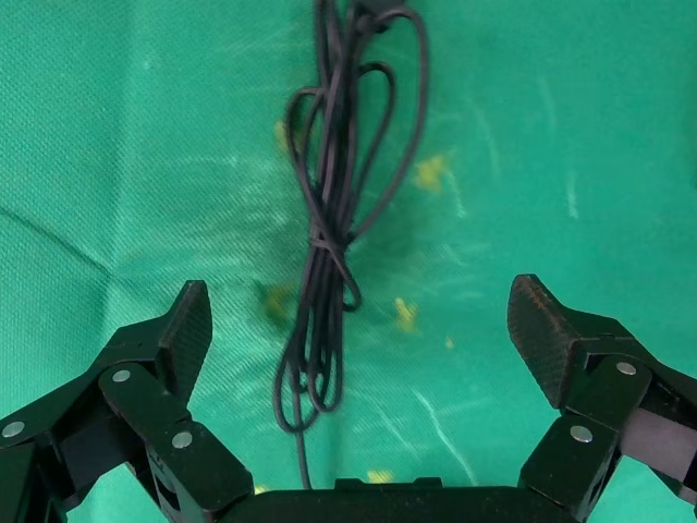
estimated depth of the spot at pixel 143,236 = 0.162 meters
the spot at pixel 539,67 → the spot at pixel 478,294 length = 0.097 meters
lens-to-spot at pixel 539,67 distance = 0.197 meters
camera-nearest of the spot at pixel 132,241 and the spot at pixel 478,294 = the spot at pixel 132,241
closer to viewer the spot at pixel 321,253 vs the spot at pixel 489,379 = the spot at pixel 321,253
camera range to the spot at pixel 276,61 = 0.164 meters
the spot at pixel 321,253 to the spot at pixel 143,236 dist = 0.063 meters
